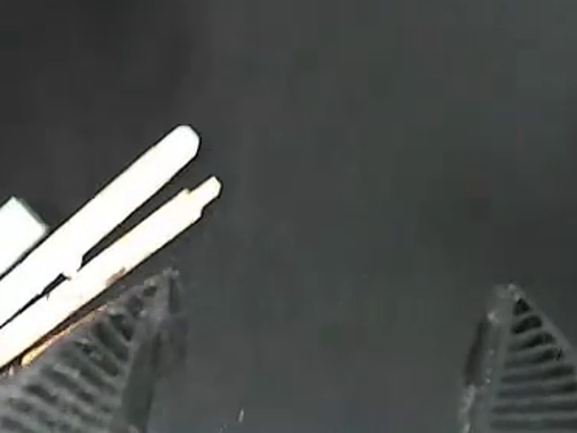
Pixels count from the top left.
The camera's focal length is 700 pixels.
<question>Camera distance of pixel (56,169)?
1. 116 mm
2. 258 mm
3. 173 mm
4. 78 mm</question>
<answer>2. 258 mm</answer>
<question>Please report the distance between the lens and the cream pens at (67,253).
1. 127 mm
2. 260 mm
3. 62 mm</question>
<answer>2. 260 mm</answer>
<question>Could you estimate how far pixel (141,31) is from the camera?
1. 565 mm
2. 384 mm
3. 261 mm
4. 177 mm</question>
<answer>3. 261 mm</answer>
<question>What's the z-distance of pixel (188,138) from the camera?
1. 263 mm
2. 550 mm
3. 1151 mm</question>
<answer>1. 263 mm</answer>
<question>How far is the cream pens at (67,253) located from pixel (141,31)?
1. 89 mm
2. 134 mm
3. 202 mm
4. 305 mm</question>
<answer>1. 89 mm</answer>
<question>Compute the depth of pixel (462,96) in camera coordinates.
1. 279 mm
2. 519 mm
3. 965 mm</question>
<answer>1. 279 mm</answer>
<question>Compute the depth of pixel (366,225) in camera coordinates.
1. 145 mm
2. 275 mm</question>
<answer>2. 275 mm</answer>
